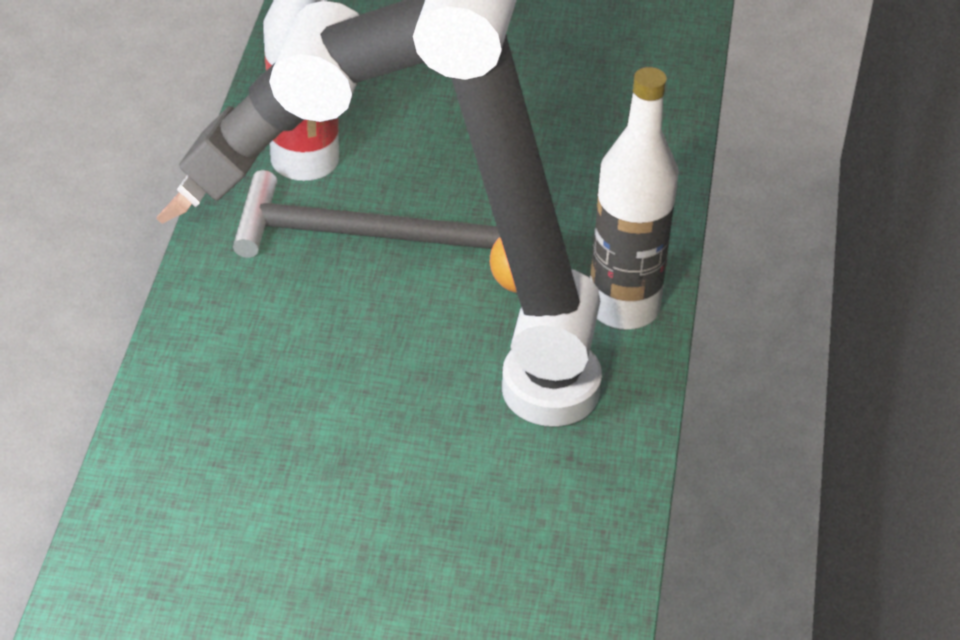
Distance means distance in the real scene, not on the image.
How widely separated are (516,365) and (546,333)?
10.1cm

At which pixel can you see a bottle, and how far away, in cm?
(635, 212), 202.0 cm

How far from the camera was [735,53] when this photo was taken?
366.8 cm

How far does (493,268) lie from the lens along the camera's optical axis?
214.5 centimetres

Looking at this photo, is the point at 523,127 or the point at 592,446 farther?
the point at 592,446

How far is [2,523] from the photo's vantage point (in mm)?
2874

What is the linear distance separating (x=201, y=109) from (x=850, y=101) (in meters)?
1.119

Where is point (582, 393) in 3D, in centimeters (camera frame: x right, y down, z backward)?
(10.0, 7.2, -202.2)

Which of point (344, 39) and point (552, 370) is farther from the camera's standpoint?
point (552, 370)

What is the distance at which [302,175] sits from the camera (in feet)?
7.468

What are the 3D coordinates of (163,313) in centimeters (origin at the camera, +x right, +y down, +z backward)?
(-32.6, -0.7, -213.0)

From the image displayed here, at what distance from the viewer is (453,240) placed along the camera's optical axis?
7.216ft

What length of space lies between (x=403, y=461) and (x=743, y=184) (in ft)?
5.099

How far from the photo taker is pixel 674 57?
8.055 ft

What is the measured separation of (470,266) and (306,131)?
0.233 m

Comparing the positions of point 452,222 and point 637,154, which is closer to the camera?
point 637,154

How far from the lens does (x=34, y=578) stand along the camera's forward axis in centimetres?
280.9

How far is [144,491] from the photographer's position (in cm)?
196.3
